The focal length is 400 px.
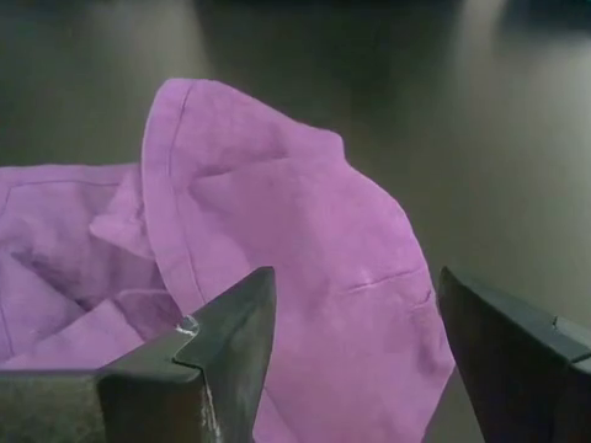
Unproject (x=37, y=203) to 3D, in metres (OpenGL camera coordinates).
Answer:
(-0.161, 0.011, -0.264)

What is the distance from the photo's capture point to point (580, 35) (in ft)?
0.970

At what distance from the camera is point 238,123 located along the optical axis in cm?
21.6

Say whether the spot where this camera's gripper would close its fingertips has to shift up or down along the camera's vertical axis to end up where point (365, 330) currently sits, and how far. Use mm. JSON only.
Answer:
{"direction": "down", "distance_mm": 31}

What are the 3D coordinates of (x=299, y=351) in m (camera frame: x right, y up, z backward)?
(0.002, -0.057, -0.176)

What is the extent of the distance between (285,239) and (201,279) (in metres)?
0.042

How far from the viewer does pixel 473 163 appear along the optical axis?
26.5 centimetres

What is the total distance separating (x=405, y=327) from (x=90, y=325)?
0.511 ft

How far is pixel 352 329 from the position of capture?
0.583ft

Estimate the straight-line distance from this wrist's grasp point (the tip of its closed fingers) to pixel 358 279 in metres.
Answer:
0.074

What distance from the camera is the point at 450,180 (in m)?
0.262

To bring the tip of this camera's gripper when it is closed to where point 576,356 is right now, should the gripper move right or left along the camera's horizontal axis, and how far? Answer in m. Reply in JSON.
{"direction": "right", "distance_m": 0.023}

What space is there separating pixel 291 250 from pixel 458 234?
0.411 ft

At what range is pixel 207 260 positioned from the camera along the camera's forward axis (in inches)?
7.47

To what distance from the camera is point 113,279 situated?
0.803 ft

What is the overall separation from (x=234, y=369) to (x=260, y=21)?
12.24 inches

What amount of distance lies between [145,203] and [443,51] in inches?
9.62

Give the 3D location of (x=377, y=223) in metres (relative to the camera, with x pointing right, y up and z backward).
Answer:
(0.040, -0.001, -0.192)

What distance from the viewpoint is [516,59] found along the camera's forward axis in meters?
0.292

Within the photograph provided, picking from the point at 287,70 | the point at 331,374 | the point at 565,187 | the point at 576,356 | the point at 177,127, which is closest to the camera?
the point at 576,356

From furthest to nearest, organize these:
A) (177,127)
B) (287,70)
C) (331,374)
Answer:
(287,70) > (177,127) > (331,374)

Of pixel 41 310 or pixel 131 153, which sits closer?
pixel 41 310

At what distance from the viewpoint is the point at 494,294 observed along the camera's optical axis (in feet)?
0.274

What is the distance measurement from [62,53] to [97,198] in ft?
0.452

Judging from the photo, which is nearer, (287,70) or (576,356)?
(576,356)

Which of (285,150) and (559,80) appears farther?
(559,80)

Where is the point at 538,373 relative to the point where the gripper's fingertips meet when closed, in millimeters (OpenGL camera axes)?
(20, -6, 46)
